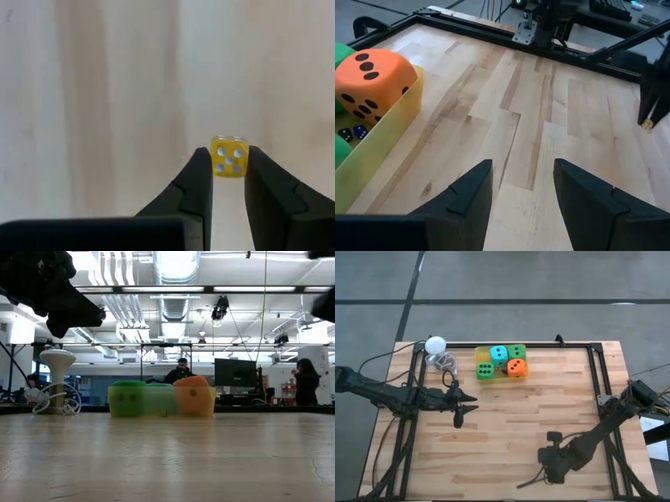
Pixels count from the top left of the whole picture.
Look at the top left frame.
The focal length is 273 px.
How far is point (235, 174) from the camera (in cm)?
10.1
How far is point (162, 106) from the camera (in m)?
0.153
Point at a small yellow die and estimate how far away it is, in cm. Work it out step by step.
Pixel: (229, 156)
Edge pixels: (229, 136), (229, 177)
Size in pixels = 177 - 136 = 41 px
Physical size ~ 1.5 cm
Distance from the camera = focal length * physical size / size in pixels = 273 * 1.5 / 41 = 10.0 cm
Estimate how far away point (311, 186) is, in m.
0.156
